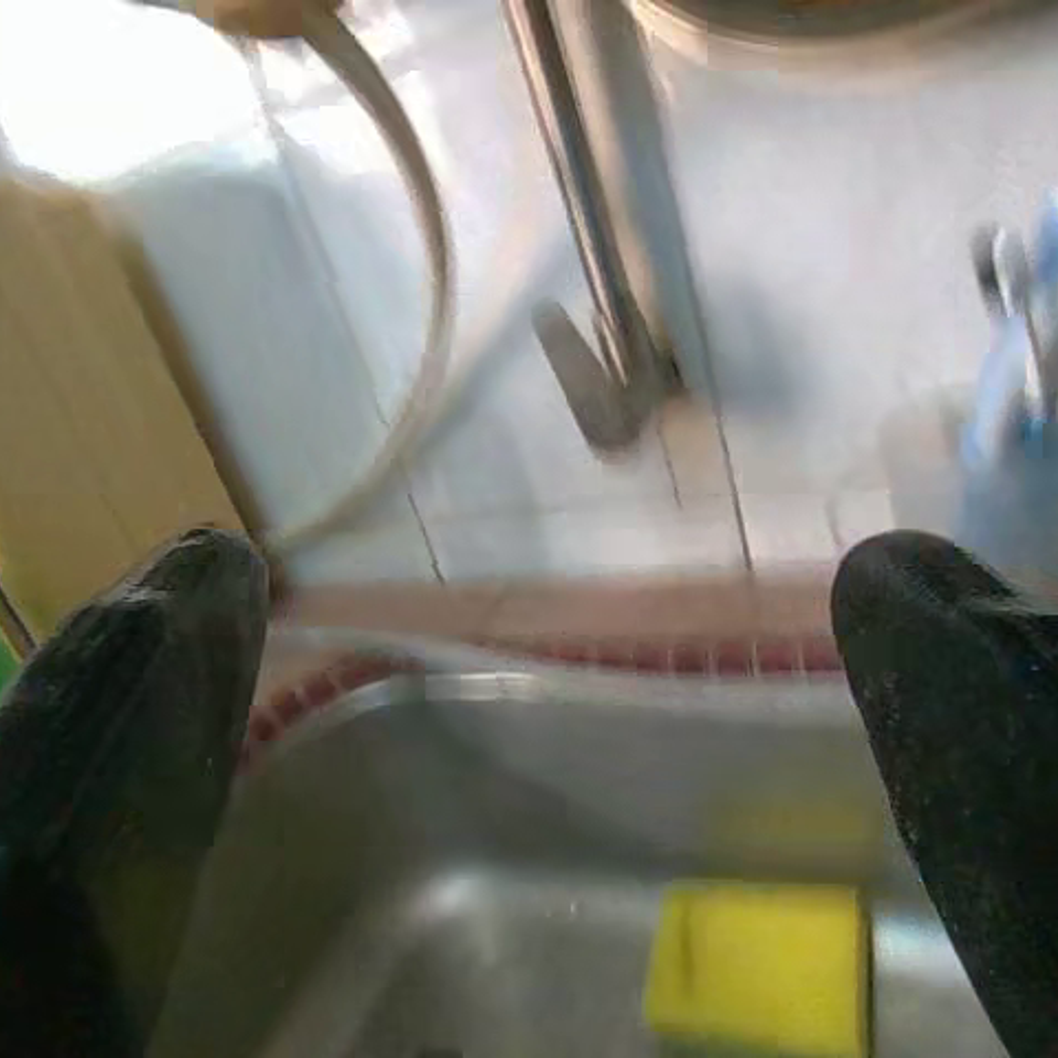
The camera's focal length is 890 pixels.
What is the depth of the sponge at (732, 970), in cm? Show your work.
Physical size ≈ 9.5 cm
Edge pixels: (649, 970), (867, 970)
Size in pixels = 867 − 649 = 218 px
Distance from the camera = focal length × physical size ÷ size in pixels = 890 × 9.5 ÷ 218 = 38.8 cm
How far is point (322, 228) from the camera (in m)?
0.47
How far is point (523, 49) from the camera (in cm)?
34.9
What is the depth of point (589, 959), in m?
0.45
